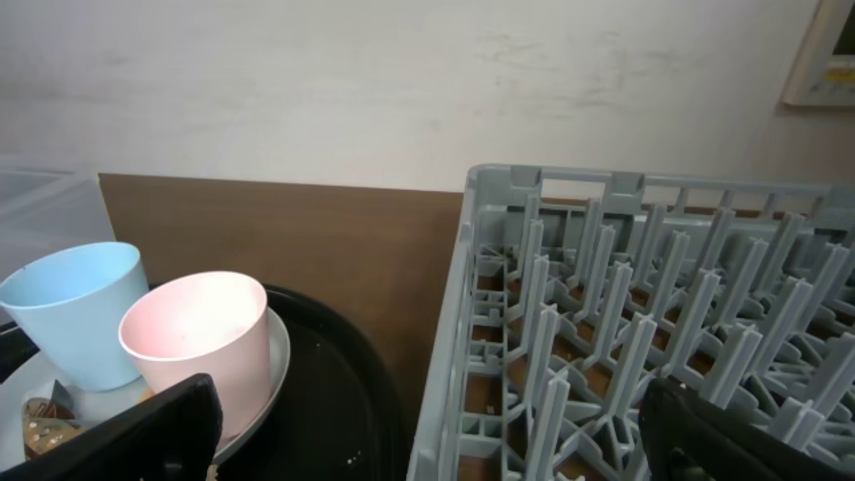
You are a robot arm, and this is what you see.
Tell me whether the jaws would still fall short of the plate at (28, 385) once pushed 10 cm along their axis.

Yes

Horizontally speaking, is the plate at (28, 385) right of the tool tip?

No

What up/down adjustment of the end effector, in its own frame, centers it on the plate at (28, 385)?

Down by 14.1 cm

